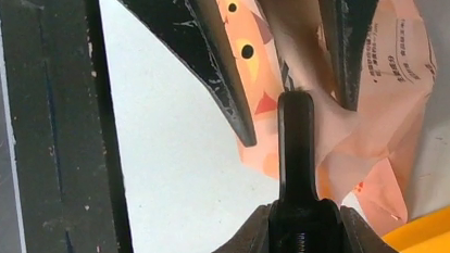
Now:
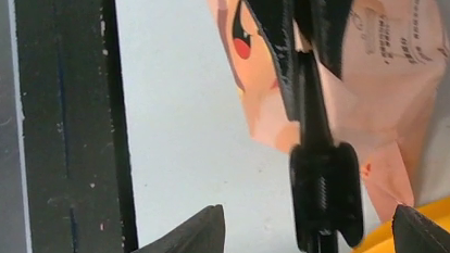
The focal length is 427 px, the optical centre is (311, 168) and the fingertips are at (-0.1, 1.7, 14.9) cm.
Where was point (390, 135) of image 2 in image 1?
[381, 154]
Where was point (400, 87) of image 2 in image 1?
[389, 106]
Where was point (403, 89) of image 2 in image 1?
[393, 109]
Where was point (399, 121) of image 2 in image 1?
[389, 141]
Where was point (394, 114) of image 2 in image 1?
[384, 135]
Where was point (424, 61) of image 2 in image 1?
[412, 79]
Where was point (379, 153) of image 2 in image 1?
[371, 170]
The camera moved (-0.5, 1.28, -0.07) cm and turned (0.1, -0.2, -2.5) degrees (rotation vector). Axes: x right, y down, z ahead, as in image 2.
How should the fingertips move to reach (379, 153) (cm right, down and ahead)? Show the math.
In image 1: (371, 170)
Lens distortion: small
With the camera's turn undone = (371, 170) rotated by (-0.1, 0.2, 2.5) degrees = (372, 173)
Disparity in y = 173 - 153 = 20 px
Pixels from centre = 173 - 168 = 5 px
Depth = (focal length * move down - pixels from centre * move ahead) / disparity = (427 * 1.28 - 5 * (-0.07)) / 20 = (546.56 - (-0.35)) / 20 = 546.91 / 20 = 27.3 cm
Right of the camera = (x - centre x) * depth / focal length = (379 - 311) * 27.3 / 427 = 4.3 cm
Down from the camera = (y - centre y) * depth / focal length = (153 - 168) * 27.3 / 427 = -1.0 cm
From the fingertips = (right, down, depth) - fingertips = (4.3, -1.0, 27.3) - (-0.1, 1.7, 14.9) = (4.4, -2.7, 12.4) cm
Would closing now pinch that exact spot? no
